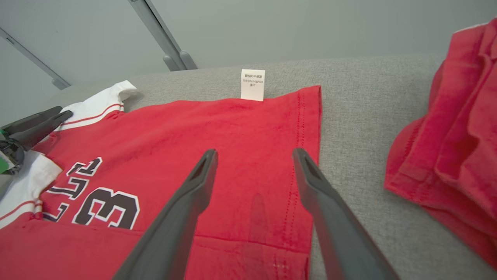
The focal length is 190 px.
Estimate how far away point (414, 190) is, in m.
0.100
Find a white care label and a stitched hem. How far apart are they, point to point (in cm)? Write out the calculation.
White care label: at (252, 84), depth ≈ 19.3 cm
Stitched hem: at (309, 127), depth ≈ 15.7 cm
Gap in the image plane ≈ 6.4 cm
Depth gap = 19.3 − 15.7 = 3.6 cm
Straight-line distance = √(gap in the image plane² + depth gap²) = √(6.4² + 3.6²) = 7.3 cm
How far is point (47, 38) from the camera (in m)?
0.747
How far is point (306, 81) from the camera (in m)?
0.213
